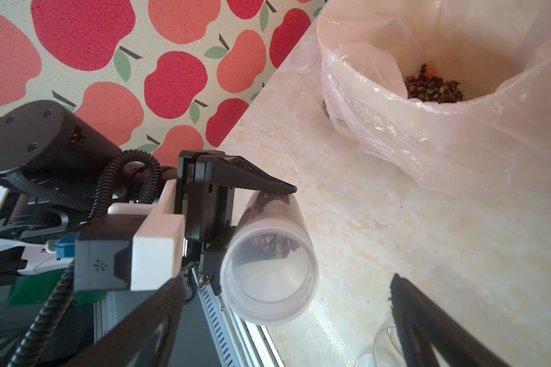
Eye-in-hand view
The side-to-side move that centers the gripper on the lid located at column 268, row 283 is 11 mm to the left.
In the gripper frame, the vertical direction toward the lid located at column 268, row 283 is down.
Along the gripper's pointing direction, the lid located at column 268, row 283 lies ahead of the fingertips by 24 mm.
